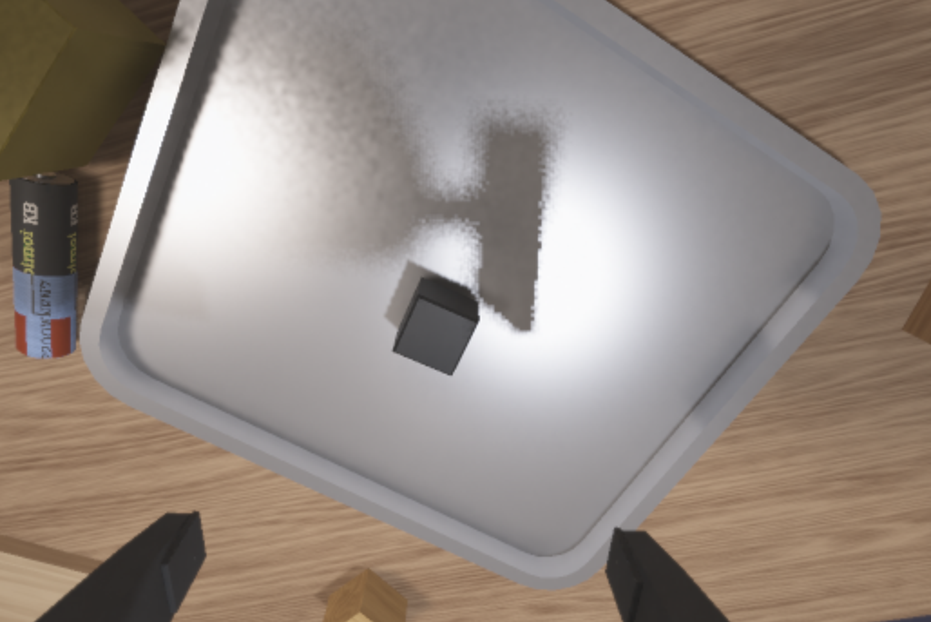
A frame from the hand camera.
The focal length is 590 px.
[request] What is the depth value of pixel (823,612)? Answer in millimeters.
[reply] about 309 millimeters
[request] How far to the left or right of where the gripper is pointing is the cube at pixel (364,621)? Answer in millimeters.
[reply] 27 millimeters left
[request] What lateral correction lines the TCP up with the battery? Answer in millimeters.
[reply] 140 millimeters left
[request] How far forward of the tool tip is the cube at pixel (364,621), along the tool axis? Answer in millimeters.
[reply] about 86 millimeters
